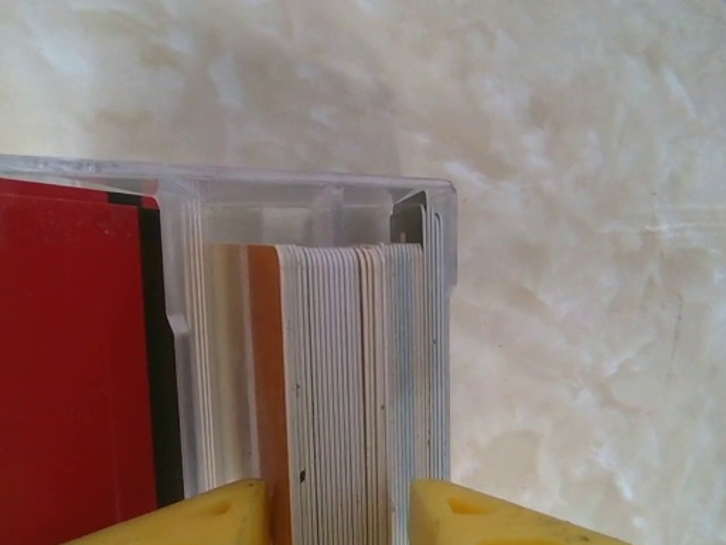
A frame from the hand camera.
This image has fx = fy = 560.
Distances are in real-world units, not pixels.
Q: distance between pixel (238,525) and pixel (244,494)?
approx. 0.9 cm
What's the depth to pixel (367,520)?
approx. 9.4 cm
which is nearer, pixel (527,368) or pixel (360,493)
pixel (360,493)
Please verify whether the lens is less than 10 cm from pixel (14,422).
yes
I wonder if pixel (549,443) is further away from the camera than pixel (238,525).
yes
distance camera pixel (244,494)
approx. 8.1 cm
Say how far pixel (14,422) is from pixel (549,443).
approx. 18.9 cm
